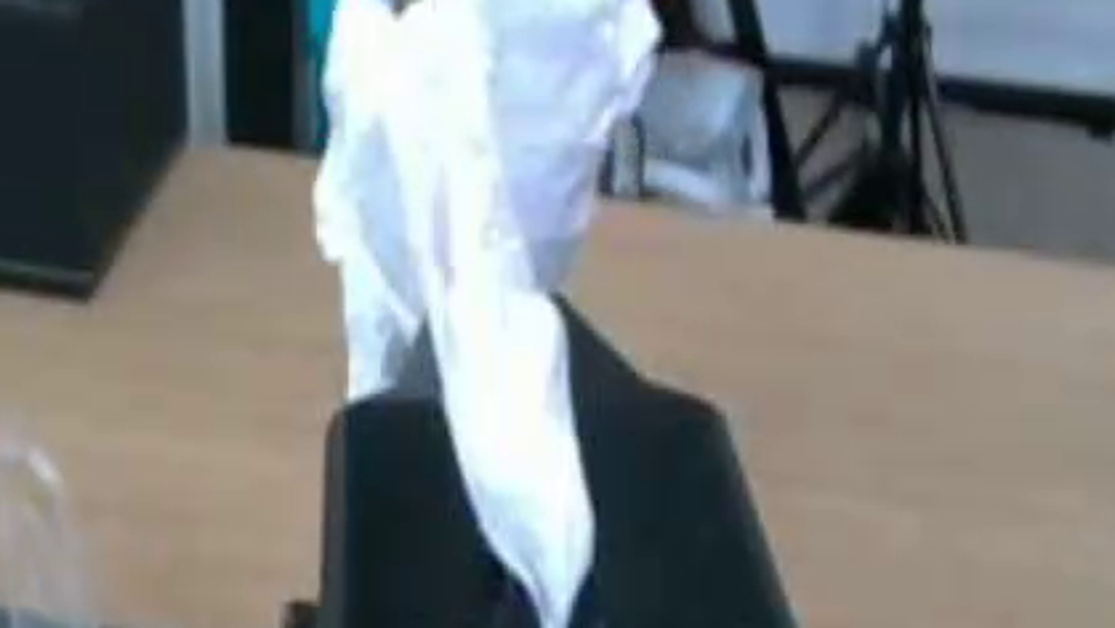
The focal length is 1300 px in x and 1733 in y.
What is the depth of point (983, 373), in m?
0.472
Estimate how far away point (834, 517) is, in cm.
41.1
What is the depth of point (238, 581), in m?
0.378
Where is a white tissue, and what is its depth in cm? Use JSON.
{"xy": [475, 110], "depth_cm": 12.1}
